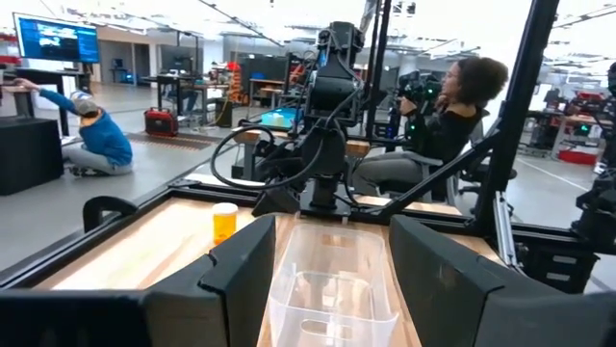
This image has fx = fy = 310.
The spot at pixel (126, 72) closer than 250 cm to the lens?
nope
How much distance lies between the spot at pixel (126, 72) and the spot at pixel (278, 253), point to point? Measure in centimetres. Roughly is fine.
564 cm
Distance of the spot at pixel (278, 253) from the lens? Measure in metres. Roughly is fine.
0.58 m
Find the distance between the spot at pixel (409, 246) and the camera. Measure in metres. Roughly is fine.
0.09 m
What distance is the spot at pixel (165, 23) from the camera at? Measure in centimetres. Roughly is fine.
472 cm
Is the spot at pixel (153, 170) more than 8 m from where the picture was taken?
nope
